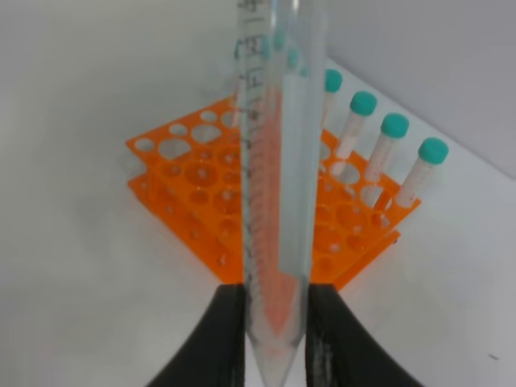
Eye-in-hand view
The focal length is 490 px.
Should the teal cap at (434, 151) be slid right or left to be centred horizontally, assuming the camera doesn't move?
Left.

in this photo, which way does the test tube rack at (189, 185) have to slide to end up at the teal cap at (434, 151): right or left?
Right.

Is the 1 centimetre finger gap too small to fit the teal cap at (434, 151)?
Yes.

